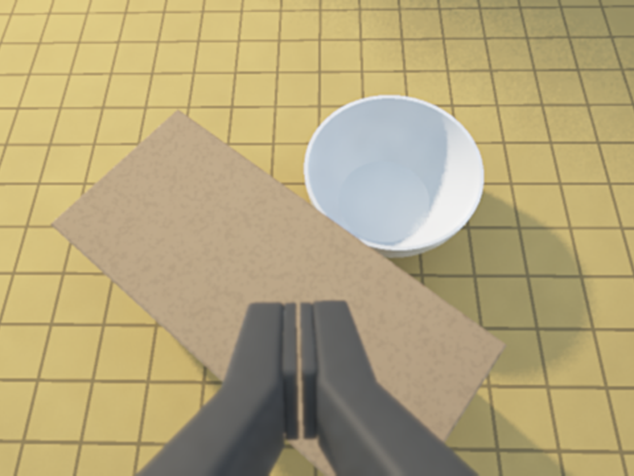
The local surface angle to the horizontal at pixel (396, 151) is 46 degrees.
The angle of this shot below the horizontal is 68 degrees.
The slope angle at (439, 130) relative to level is 79 degrees.
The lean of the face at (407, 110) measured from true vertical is 6 degrees.
